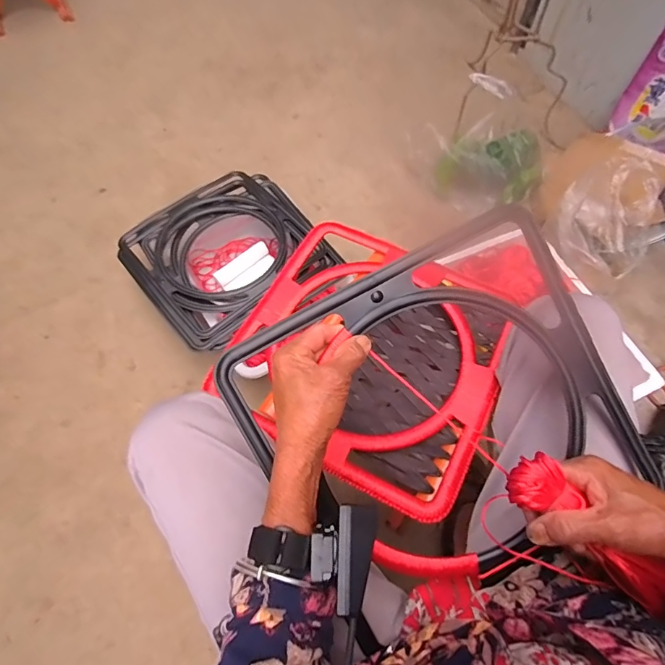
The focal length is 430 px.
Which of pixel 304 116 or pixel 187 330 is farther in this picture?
pixel 304 116

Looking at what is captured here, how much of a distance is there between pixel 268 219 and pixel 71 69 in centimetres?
98.3

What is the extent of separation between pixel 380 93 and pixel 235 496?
1.393 metres

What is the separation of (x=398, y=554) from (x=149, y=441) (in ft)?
0.846

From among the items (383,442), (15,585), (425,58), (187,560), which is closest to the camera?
(187,560)

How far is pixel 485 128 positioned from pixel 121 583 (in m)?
1.242

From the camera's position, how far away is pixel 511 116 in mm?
1072

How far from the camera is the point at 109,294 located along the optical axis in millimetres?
1004

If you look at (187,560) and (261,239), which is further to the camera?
(261,239)

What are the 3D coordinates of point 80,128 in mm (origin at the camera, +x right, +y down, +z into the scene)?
(-709, -574, 1247)

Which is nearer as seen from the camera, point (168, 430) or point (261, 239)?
point (168, 430)

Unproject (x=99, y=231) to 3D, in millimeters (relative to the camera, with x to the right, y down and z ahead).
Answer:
(-575, -247, 1084)

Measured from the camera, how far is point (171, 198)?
3.686 feet

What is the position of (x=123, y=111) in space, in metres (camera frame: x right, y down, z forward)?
(-0.609, -0.642, 1.288)

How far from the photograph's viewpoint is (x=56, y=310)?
1.001m

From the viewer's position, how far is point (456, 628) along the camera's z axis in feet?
1.067

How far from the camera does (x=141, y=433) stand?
0.412 meters

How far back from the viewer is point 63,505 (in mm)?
794

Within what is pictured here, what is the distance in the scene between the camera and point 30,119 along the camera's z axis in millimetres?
1261

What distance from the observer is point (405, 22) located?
1624 millimetres

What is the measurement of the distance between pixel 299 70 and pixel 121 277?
92.1cm

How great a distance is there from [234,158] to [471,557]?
1116mm

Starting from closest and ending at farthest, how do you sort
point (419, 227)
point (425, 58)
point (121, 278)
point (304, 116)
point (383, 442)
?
point (383, 442)
point (121, 278)
point (419, 227)
point (304, 116)
point (425, 58)
